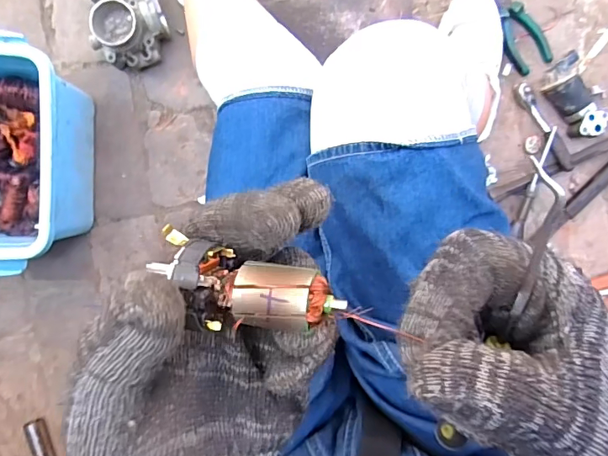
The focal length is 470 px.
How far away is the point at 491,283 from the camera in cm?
16.5

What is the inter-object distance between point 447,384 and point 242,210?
9.0 cm

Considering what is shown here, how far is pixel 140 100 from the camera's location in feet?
2.369

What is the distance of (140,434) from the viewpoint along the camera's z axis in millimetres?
159

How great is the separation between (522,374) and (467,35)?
0.630m

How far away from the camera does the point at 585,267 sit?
73.4cm

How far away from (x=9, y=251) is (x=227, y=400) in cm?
54.6

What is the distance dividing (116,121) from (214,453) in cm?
64.9

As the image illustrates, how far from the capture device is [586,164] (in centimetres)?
72.1

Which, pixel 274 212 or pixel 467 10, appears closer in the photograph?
pixel 274 212

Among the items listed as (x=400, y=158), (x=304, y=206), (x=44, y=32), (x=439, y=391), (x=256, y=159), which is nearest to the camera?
(x=439, y=391)

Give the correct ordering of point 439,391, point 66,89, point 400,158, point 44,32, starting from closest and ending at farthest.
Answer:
point 439,391, point 400,158, point 66,89, point 44,32

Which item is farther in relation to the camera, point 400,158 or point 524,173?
point 524,173

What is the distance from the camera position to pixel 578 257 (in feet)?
2.412

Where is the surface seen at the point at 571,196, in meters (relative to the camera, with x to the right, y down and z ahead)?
(0.414, -0.049, 0.730)

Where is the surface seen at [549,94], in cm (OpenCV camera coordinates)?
(36.3, -19.7, 69.7)

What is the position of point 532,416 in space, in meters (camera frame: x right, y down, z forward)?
(0.068, 0.056, 0.141)

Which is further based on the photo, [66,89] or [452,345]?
[66,89]

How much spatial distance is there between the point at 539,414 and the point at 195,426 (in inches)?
4.66

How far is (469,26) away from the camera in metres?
0.668

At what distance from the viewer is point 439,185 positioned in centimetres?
29.7

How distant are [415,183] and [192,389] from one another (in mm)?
186

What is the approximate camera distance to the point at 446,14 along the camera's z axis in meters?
0.701
